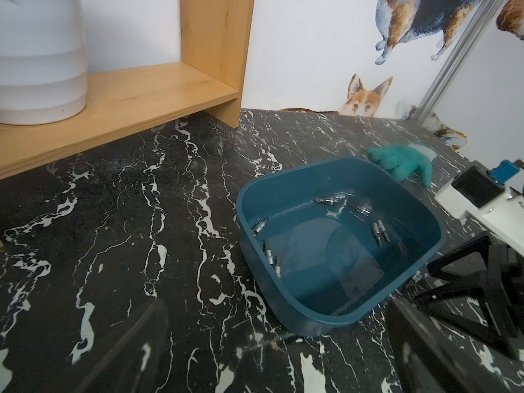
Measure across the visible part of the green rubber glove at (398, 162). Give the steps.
Real size ≈ 13.6 cm
Edge pixels: (369, 156), (432, 169)
Size in pixels = √((432 − 369)² + (169 − 156)²) = 64 px
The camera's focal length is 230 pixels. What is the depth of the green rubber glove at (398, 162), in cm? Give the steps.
Distance from the camera = focal length × real size ÷ size in pixels = 230 × 13.6 ÷ 64 = 48.9 cm
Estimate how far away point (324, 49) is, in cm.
55.9
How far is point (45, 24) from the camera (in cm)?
19.6
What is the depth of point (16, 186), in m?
0.269
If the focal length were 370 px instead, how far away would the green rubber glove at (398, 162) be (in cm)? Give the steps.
Distance from the camera = focal length × real size ÷ size in pixels = 370 × 13.6 ÷ 64 = 78.6 cm
